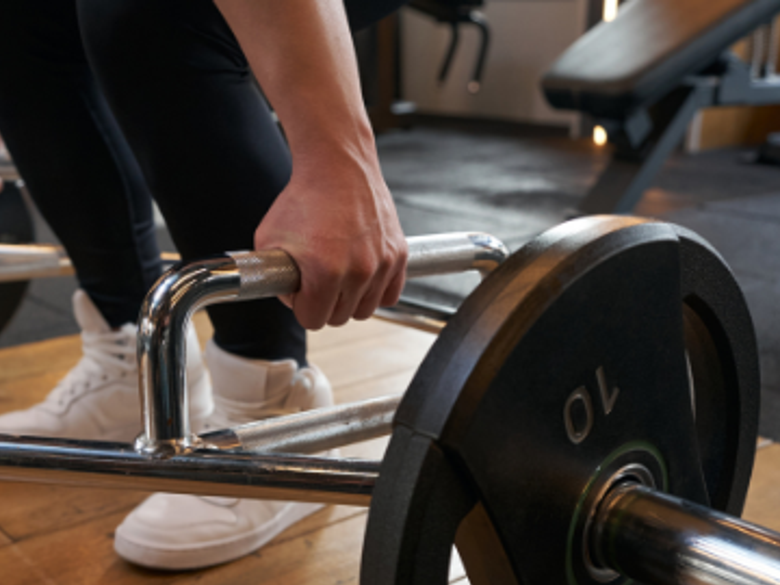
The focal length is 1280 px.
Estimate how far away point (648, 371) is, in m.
0.56
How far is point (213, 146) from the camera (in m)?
0.71
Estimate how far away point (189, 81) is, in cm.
68.9
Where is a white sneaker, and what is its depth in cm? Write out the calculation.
Location: (226, 516)
Edge pixels: (167, 568), (293, 360)
Size in pixels = sqrt((293 - 167)^2 + (568 - 360)^2) = 243 px
Real size: about 16.0 cm
Distance = focal length * real size / size in pixels = 1280 * 16.0 / 243 = 84.3 cm
